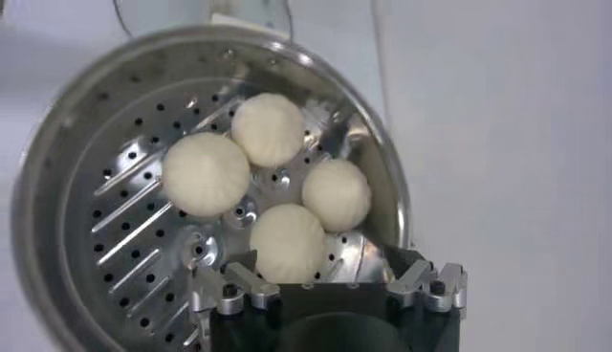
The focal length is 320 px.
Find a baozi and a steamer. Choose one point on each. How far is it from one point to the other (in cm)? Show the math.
Baozi: at (206, 172), depth ≈ 25.8 cm
Steamer: at (57, 191), depth ≈ 23.7 cm
Difference across the image ≈ 10.8 cm
Depth difference = 25.8 - 23.7 = 2.1 cm
Straight-line distance = √(difference across the image² + depth difference²) = √(10.8² + 2.1²) = 11.0 cm
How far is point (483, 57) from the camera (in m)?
0.447
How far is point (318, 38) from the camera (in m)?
0.594
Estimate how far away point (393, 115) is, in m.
0.609
